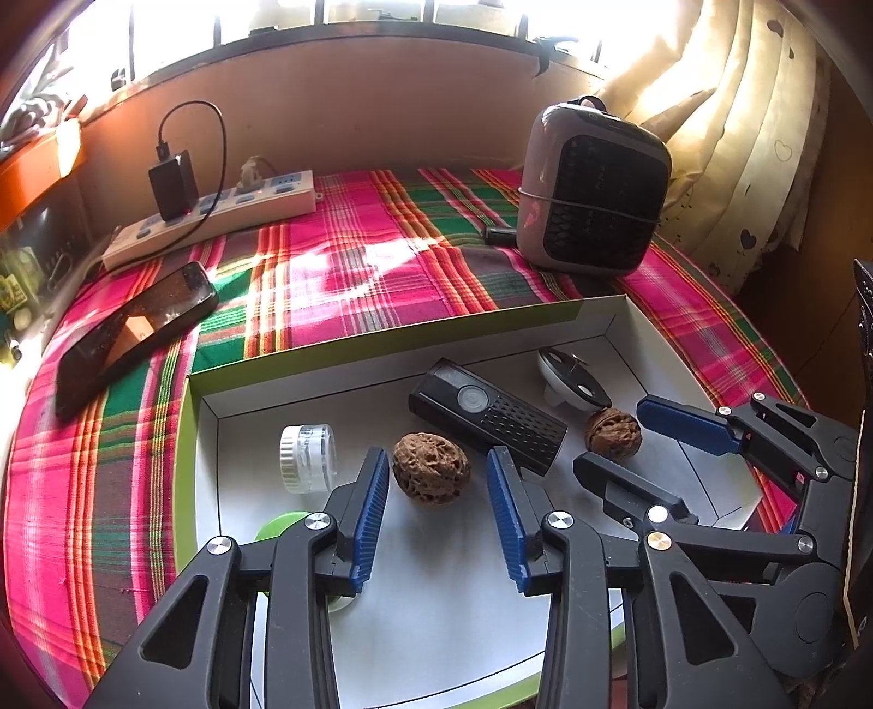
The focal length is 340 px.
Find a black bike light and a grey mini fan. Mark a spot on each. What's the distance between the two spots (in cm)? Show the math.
Black bike light: at (486, 423), depth ≈ 13.2 cm
Grey mini fan: at (592, 191), depth ≈ 19.0 cm
Gap in the image plane ≈ 16.9 cm
Depth gap = 19.0 − 13.2 = 5.8 cm
Total distance = √(gap in the image plane² + depth gap²) = √(16.9² + 5.8²) = 17.9 cm
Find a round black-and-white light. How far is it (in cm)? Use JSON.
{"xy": [570, 382], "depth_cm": 14.7}
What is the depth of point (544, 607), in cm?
10.5
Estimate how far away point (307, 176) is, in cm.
29.6
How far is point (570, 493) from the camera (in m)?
0.14
